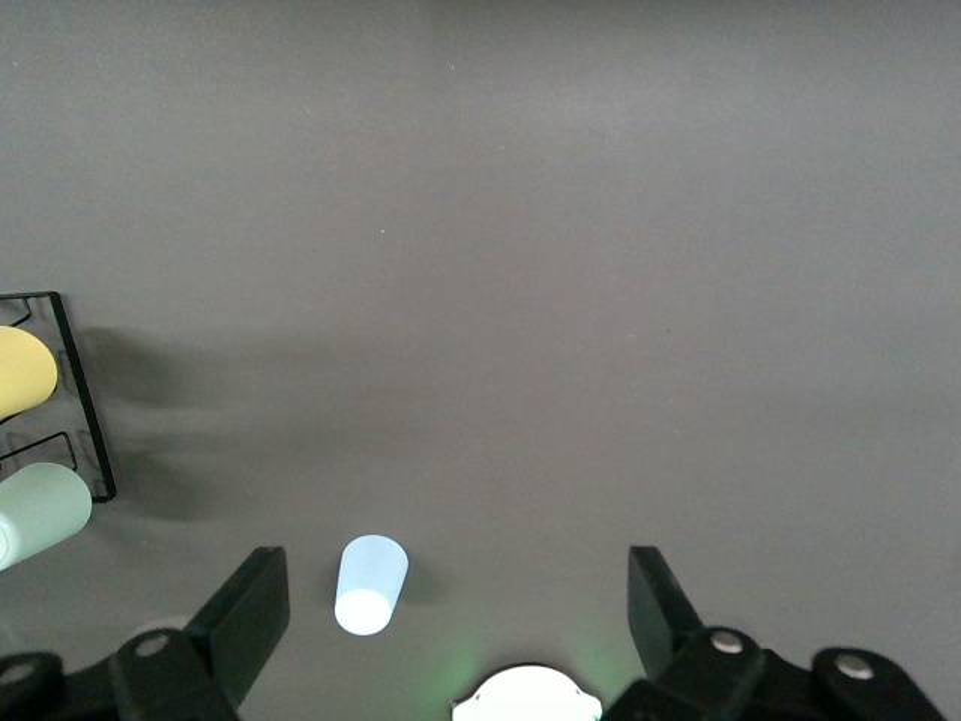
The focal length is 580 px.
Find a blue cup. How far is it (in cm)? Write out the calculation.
Pixel: (371, 583)
Endpoints: (359, 636), (380, 534)
Size in the image = sqrt((380 - 359)^2 + (636 - 534)^2) = 104 px
Real size ≈ 10.8 cm
Depth = focal length * real size / size in the image = 580 * 10.8 / 104 = 60.2 cm
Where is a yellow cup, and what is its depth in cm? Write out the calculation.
Pixel: (23, 374)
Endpoints: (29, 332), (29, 409)
Size in the image = 409 - 332 = 77 px
Real size ≈ 6.7 cm
Depth = focal length * real size / size in the image = 580 * 6.7 / 77 = 50.5 cm
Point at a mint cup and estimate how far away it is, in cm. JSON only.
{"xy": [38, 509], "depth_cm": 49.1}
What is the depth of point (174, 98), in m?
0.51
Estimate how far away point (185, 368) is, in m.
0.59
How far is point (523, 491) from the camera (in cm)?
65.1
